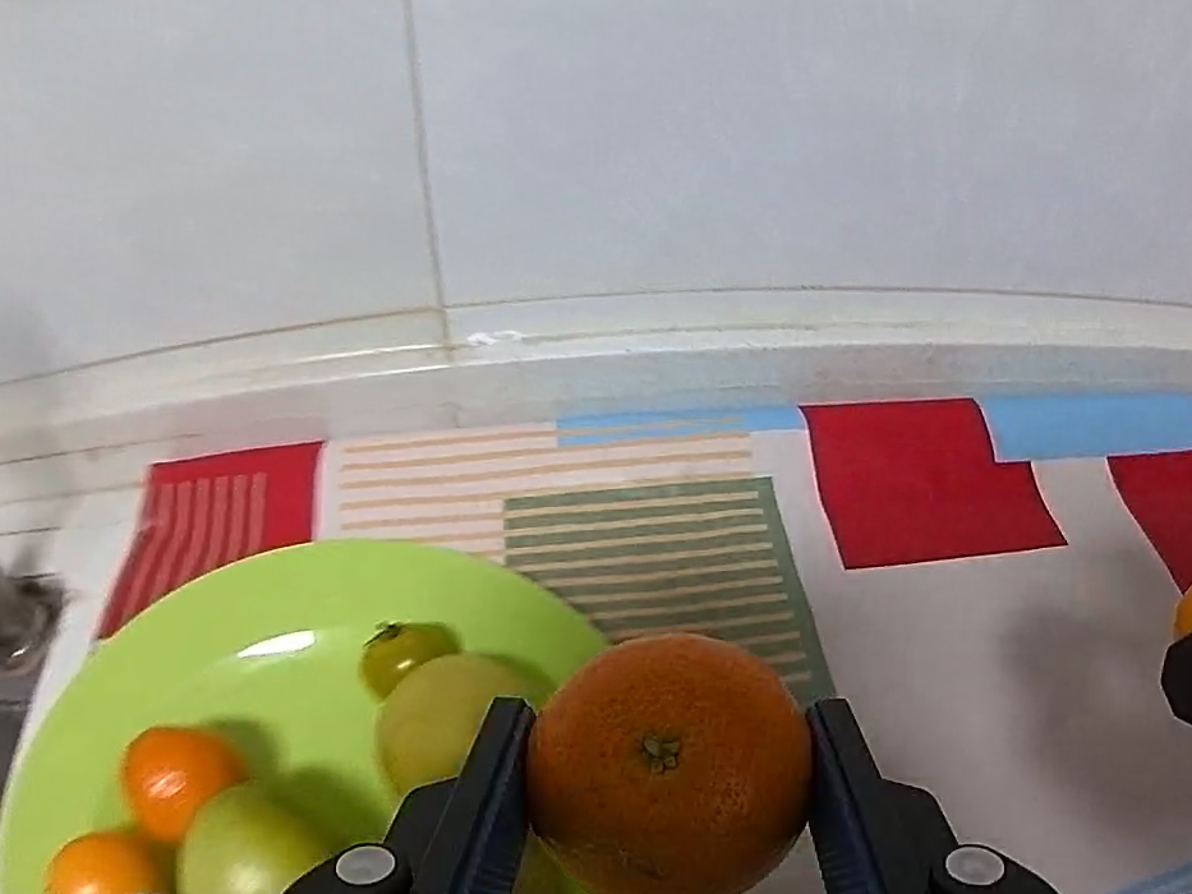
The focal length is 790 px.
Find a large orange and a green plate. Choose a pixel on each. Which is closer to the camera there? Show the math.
Large orange: pixel (673, 749), depth ~ 9.6 cm
Green plate: pixel (247, 651), depth ~ 24.0 cm
Compare the depths: 9.6 < 24.0
Closer to the camera: large orange
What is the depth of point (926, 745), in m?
0.239
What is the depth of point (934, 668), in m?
0.260
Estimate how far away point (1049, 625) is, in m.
0.275
